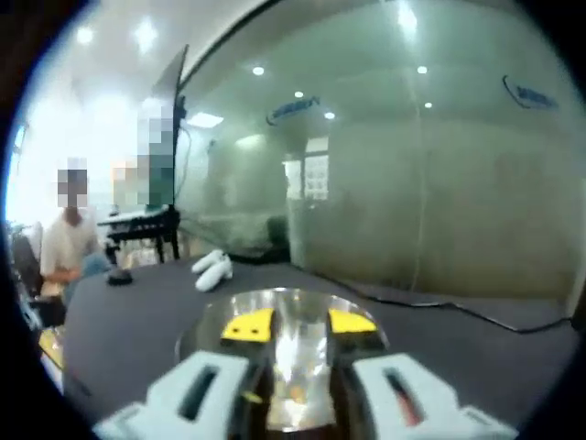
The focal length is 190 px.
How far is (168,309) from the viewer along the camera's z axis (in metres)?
0.30

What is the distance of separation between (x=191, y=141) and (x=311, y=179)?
1103 mm

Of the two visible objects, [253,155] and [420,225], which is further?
[253,155]

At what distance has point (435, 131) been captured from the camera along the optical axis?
33.0 centimetres

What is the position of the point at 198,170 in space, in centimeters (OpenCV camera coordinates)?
(-65.8, -33.4, 108.8)

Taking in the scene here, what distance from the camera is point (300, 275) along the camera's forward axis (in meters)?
0.54

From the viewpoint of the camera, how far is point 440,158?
1.101 feet

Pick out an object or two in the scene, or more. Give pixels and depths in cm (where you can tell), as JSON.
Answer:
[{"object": "tabletop", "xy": [128, 321]}, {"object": "bowl", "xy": [220, 316], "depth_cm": 19.1}]

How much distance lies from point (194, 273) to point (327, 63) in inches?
30.92

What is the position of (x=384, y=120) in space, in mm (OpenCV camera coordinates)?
(213, -257, 408)

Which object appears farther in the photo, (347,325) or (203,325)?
(203,325)

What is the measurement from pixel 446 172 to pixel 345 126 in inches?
11.55

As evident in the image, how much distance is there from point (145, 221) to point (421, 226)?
903 mm

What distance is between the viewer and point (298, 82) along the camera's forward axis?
0.55 m

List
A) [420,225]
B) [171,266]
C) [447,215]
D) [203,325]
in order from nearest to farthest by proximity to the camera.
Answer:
[203,325], [447,215], [420,225], [171,266]

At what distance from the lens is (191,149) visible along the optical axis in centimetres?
115.8

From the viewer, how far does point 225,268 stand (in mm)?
474

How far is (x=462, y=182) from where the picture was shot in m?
0.31
